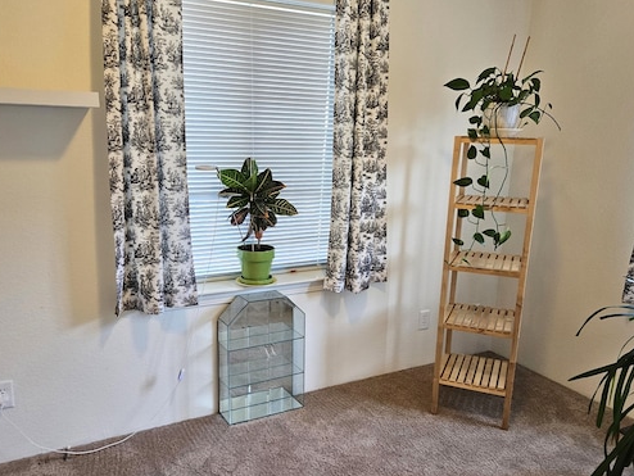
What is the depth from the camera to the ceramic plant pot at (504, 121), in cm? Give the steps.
Edges: (482, 123), (521, 123)
Actual span across the view ≈ 18.2 cm
Span in the image = 521 − 482 = 39 px
Focal length ≈ 520 px
Distance = focal length × actual span / span in the image = 520 × 18.2 / 39 = 242.7 cm
